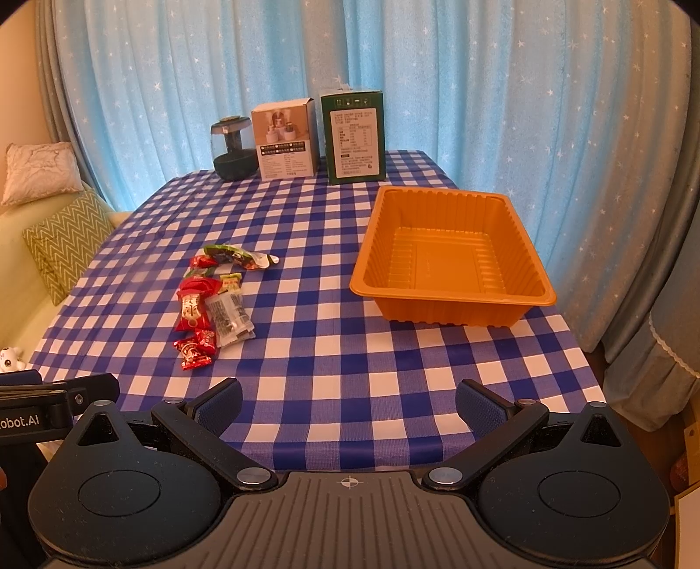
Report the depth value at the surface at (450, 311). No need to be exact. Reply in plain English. I'd say 13 inches.
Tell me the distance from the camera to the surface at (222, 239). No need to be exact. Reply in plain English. 21 inches.
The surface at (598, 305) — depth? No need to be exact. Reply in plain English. 40 inches or so.
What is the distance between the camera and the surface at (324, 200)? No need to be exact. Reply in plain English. Depth: 24 inches.
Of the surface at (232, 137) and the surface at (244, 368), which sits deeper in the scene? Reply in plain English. the surface at (232, 137)
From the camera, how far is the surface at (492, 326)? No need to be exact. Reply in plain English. About 14 inches.
